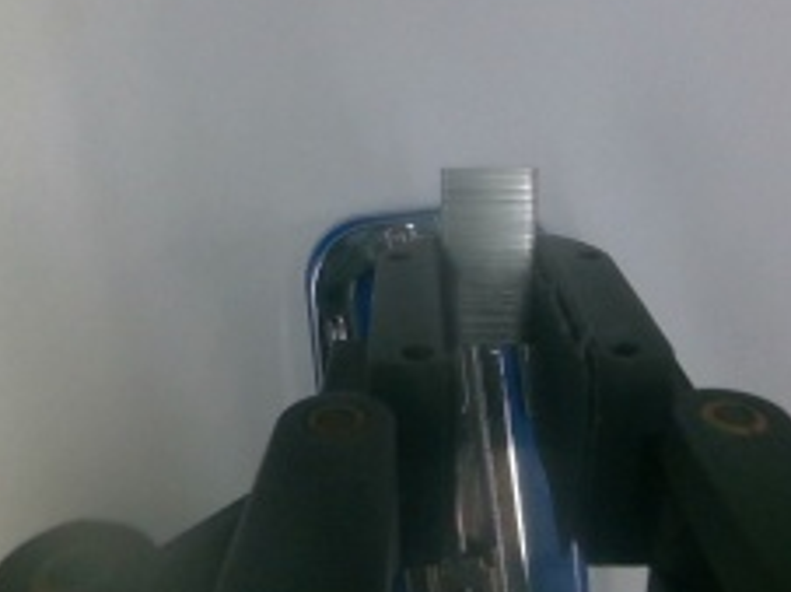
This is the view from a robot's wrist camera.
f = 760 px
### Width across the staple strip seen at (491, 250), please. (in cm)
approximately 1.1 centimetres

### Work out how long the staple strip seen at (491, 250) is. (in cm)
approximately 2.3 centimetres

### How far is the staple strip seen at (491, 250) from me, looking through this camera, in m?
approximately 0.100 metres

